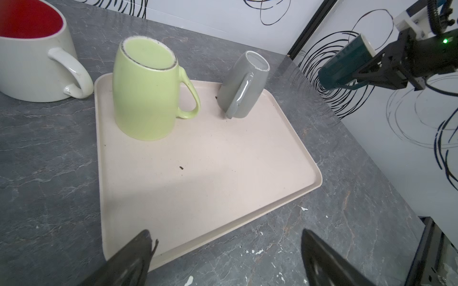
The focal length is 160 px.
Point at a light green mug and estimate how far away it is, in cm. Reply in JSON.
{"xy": [148, 74], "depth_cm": 16.8}
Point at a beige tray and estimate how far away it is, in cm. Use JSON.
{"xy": [245, 160], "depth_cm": 29.5}
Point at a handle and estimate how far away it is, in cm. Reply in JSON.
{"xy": [56, 54], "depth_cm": 17.1}
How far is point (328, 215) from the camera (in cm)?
31.3
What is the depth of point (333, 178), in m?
0.38
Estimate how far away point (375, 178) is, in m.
0.47
